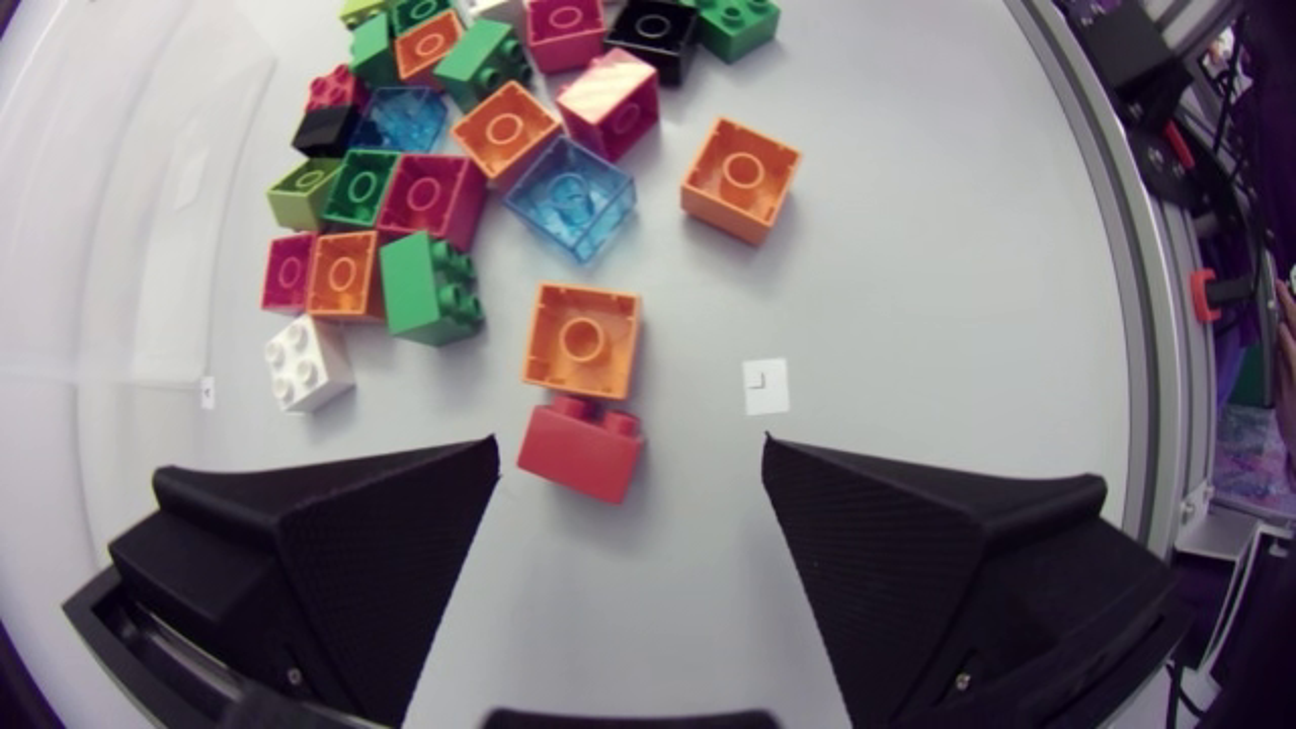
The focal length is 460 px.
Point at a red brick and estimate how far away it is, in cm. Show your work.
Location: (582, 446)
Opposite edges: (527, 426), (636, 464)
Size in the image = sqrt((636 - 527)**2 + (464 - 426)**2) = 115 px
Actual size ~ 3.2 cm
Distance from the camera = focal length * actual size / size in the image = 460 * 3.2 / 115 = 12.8 cm
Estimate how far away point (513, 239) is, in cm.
16.6
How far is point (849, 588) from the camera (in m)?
0.07
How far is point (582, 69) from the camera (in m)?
0.17
